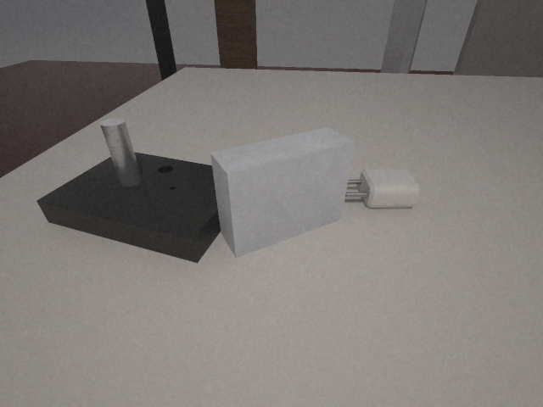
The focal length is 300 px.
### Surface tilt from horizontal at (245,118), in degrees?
About 0 deg.

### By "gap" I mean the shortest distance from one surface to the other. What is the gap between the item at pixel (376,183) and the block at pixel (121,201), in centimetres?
About 8 cm.

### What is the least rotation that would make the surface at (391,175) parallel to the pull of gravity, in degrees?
About 90 deg.

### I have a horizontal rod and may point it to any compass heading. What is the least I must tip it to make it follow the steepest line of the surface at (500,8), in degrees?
About 90 deg.

